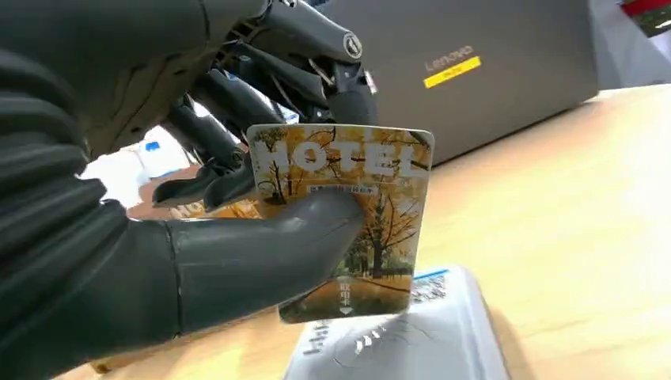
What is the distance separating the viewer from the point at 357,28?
39.8cm
